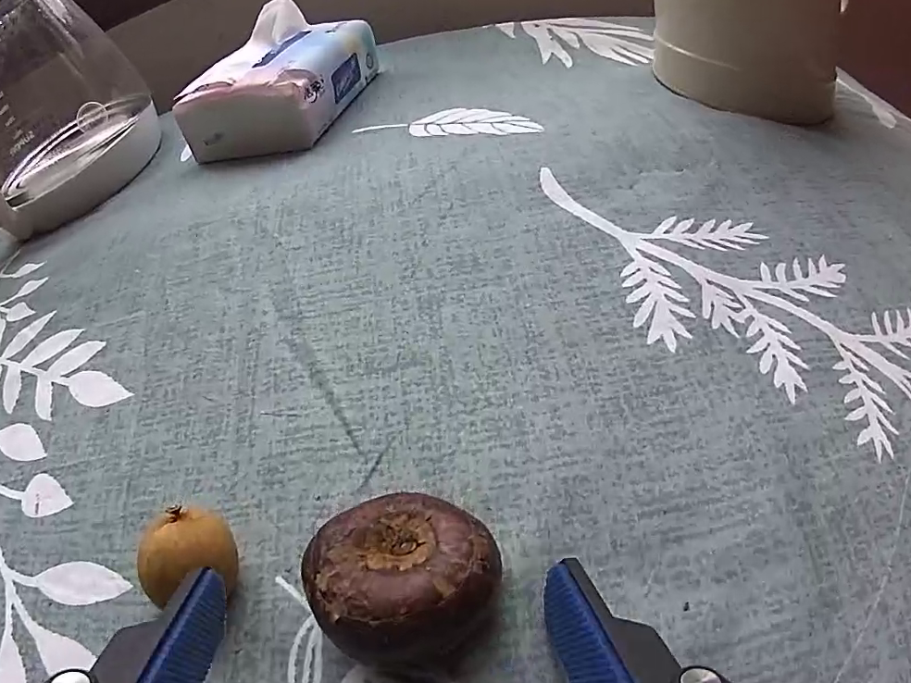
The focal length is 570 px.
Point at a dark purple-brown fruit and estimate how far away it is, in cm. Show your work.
Pixel: (402, 573)
Edge pixels: (309, 602), (499, 555)
Apparent span = sqrt((499 - 309)^2 + (602 - 555)^2) = 196 px
True span ≈ 4.1 cm
Distance = focal length * true span / apparent span = 570 * 4.1 / 196 = 11.9 cm
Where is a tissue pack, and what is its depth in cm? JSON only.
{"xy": [268, 97], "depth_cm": 28.1}
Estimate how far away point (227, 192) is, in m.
0.282
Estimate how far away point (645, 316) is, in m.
0.165
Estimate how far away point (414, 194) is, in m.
0.233
